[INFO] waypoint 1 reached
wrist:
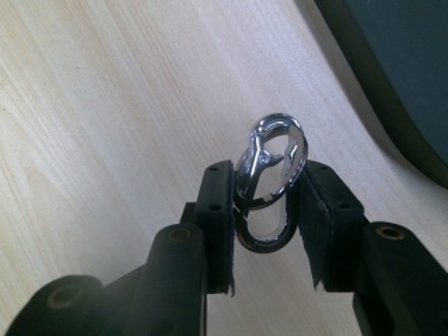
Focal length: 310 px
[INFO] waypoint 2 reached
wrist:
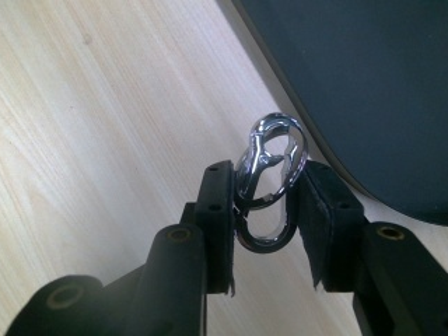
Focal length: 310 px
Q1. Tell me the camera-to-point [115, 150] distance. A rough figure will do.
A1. approx. 19 cm

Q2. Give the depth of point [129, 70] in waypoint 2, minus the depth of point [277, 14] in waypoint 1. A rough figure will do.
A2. 4 cm

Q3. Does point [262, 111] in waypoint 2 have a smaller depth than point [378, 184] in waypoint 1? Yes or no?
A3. no

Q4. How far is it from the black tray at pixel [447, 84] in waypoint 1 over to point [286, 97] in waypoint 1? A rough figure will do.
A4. approx. 7 cm

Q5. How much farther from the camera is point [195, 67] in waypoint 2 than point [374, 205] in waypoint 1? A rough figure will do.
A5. 4 cm

